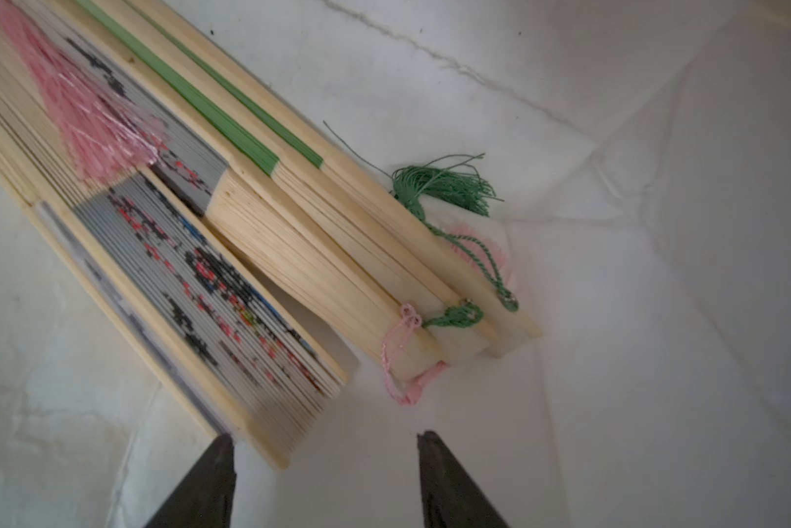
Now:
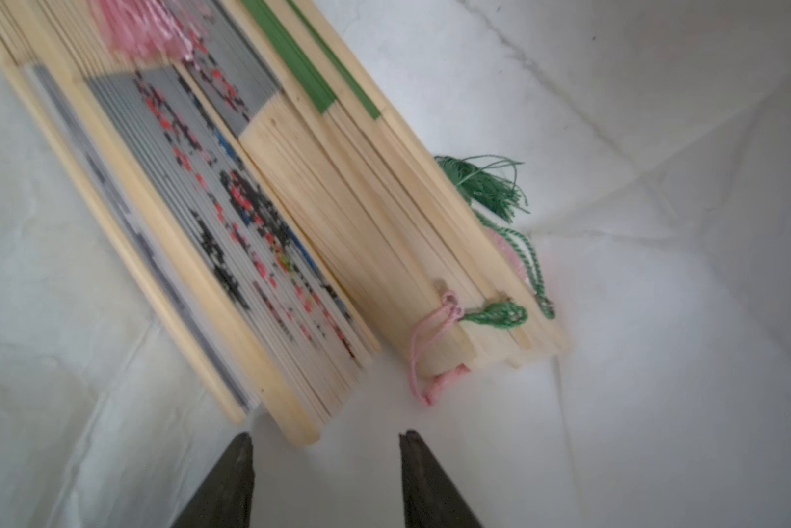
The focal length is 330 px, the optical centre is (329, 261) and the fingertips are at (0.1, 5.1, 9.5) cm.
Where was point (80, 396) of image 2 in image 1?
[116, 437]
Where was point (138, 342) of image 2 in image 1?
[155, 388]
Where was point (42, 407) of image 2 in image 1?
[89, 450]
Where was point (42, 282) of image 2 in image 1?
[78, 358]
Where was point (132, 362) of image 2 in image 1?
[152, 405]
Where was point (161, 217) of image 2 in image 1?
[138, 303]
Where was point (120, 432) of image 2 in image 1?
[148, 459]
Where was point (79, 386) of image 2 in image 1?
[114, 430]
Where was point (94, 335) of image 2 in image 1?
[121, 390]
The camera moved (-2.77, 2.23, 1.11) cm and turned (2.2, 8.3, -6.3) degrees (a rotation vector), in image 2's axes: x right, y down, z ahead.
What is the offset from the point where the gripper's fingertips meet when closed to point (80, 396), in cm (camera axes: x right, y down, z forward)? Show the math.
In image 1: (116, 437)
Lens distortion: small
Corrected for the turn = (116, 437) rotated by (-2.2, -8.3, 6.3) degrees = (12, 445)
Shift in x = 12 - 80 = -68 px
Pixels from centre = 12 - 329 = -317 px
Depth = (focal length * move right - pixels from centre * move ahead) / shift = (330 * (-2.77) - (-317) * 1.11) / (-68) = (-914.1 - (-351.87)) / (-68) = -562.23 / (-68) = 8.3 cm
Right of the camera: about -6.2 cm
Down from the camera: about 3.1 cm
Offset = (right, down, depth) - fingertips = (-6.2, 3.1, 8.3) - (0.1, 5.1, 9.5) = (-6.3, -2.0, -1.2) cm
Between the fingers? no
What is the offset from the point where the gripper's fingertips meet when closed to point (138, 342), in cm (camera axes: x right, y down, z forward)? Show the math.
In image 1: (155, 388)
Lens distortion: small
Corrected for the turn = (155, 388) rotated by (-2.2, -8.3, 6.3) degrees = (69, 391)
Shift in x = 69 - 138 = -69 px
Pixels from centre = 69 - 329 = -260 px
Depth = (focal length * move right - pixels from centre * move ahead) / shift = (330 * (-2.77) - (-260) * 1.11) / (-69) = (-914.1 - (-288.6)) / (-69) = -625.5 / (-69) = 9.1 cm
Right of the camera = (x - centre x) * depth / focal length = (138 - 329) * 9.1 / 330 = -5.3 cm
Down from the camera = (y - centre y) * depth / focal length = (342 - 261) * 9.1 / 330 = 2.2 cm
Offset = (right, down, depth) - fingertips = (-5.3, 2.2, 9.1) - (0.1, 5.1, 9.5) = (-5.4, -2.9, -0.4) cm
Between the fingers? no
